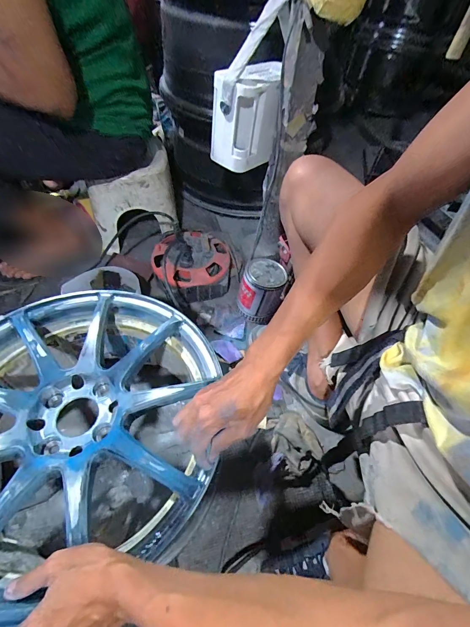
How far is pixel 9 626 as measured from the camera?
0.292 m

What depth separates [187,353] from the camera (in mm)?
526

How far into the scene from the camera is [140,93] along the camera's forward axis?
642mm

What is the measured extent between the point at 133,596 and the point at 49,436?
0.262 metres

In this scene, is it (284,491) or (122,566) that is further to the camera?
(284,491)

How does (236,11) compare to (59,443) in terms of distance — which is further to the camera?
(236,11)

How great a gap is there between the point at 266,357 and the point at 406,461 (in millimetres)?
179

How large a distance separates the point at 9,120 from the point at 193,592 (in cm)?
70.3

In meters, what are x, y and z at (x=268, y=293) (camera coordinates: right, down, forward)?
(0.078, -0.048, 0.712)

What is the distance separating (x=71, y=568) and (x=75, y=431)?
33.8 cm

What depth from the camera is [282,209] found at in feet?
1.835

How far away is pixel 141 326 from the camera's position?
0.570 meters

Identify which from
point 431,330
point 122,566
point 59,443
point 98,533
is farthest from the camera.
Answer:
point 98,533

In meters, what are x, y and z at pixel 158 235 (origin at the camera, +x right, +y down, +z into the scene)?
(-0.235, -0.239, 0.938)

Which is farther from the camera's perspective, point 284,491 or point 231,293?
point 231,293

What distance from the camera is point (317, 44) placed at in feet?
1.739

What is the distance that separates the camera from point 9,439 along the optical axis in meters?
0.404

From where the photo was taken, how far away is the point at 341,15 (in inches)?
17.35

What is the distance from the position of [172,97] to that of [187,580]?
99.3cm

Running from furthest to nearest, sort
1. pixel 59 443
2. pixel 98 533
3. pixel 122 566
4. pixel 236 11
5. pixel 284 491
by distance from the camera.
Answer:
pixel 236 11 > pixel 284 491 > pixel 98 533 > pixel 59 443 > pixel 122 566

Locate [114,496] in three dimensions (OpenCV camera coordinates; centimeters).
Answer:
(-20.6, 31.1, 52.0)

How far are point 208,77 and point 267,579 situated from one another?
917mm

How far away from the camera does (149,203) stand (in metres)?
0.804
